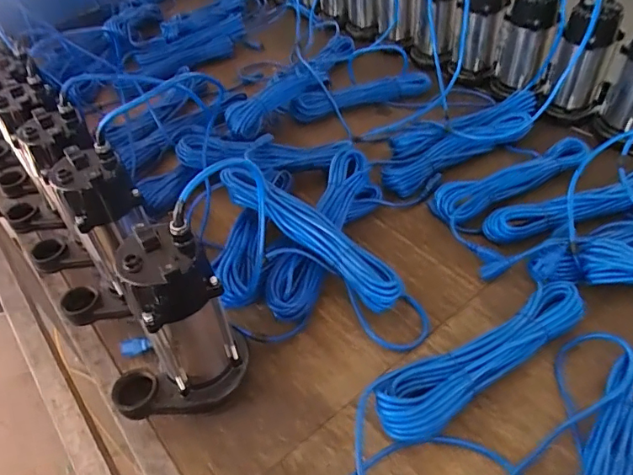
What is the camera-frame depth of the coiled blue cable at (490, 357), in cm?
64.8
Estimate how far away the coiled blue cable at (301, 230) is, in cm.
76.8
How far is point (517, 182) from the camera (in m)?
0.867
